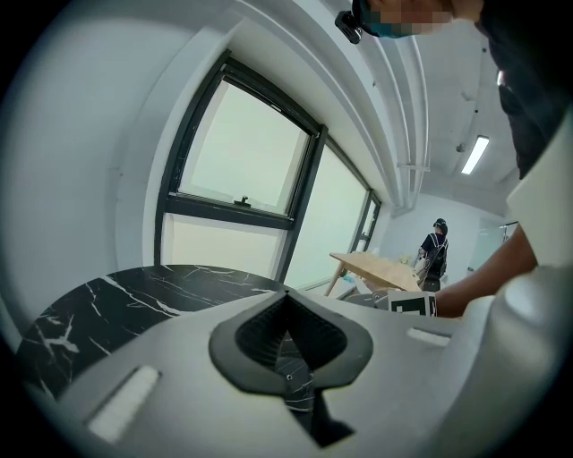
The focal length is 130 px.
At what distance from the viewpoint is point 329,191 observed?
1.423 m

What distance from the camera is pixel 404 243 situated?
2.855 metres

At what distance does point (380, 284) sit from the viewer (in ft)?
2.617

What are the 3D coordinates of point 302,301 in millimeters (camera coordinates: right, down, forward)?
(11, 53, 86)

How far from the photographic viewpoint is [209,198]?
0.724 meters

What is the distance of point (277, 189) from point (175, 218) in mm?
708

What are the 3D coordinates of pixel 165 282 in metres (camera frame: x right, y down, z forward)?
(-0.351, 0.165, 0.301)

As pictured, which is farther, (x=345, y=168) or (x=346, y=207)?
(x=346, y=207)

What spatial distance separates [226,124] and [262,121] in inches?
9.67

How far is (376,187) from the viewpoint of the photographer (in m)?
2.034

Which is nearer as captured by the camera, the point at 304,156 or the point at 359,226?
the point at 304,156

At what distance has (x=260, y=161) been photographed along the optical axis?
0.854 m

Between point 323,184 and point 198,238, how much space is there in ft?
3.950

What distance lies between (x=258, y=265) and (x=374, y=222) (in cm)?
300.9

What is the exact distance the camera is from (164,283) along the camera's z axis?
29.6cm

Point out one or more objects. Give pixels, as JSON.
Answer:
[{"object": "person", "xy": [438, 250]}]

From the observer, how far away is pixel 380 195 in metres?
2.357

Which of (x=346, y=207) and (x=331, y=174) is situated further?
(x=346, y=207)
